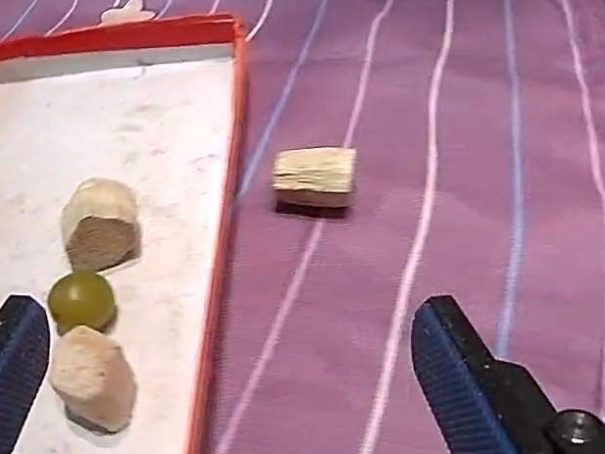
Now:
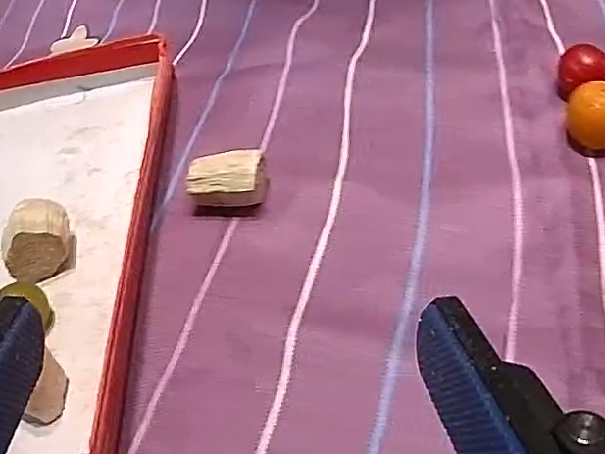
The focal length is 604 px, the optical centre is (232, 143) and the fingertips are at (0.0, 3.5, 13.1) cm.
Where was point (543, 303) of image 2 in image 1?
out of view
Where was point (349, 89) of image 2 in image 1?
[434, 94]
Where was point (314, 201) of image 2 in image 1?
[403, 208]
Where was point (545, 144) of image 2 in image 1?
out of view
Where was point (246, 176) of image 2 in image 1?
[340, 176]
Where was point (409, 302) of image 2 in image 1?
[507, 323]
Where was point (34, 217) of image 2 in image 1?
[103, 199]
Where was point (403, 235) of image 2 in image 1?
[497, 253]
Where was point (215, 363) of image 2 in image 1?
[305, 375]
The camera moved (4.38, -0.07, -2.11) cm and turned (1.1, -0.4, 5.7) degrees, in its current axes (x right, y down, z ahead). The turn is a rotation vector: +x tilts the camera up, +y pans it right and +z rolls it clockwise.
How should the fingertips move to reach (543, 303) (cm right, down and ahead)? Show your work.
Match in image 1: out of view, so can't triangulate
Depth by eye ≈ 20.8 cm
Right of the camera ≈ 12.2 cm
Down from the camera ≈ 6.3 cm
Offset = (right, down, depth) - fingertips = (12.2, 6.3, 20.8) - (0.0, 3.5, 13.1) = (12.2, 2.8, 7.7) cm
If I closed now, would that point be between the fingertips? no
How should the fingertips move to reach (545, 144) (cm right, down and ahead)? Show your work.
Match in image 1: out of view, so can't triangulate
Depth by eye ≈ 27.2 cm
Right of the camera ≈ 15.6 cm
Down from the camera ≈ 0.1 cm
Offset = (right, down, depth) - fingertips = (15.6, 0.1, 27.2) - (0.0, 3.5, 13.1) = (15.6, -3.4, 14.1) cm
If I closed now, would that point be between the fingertips? no
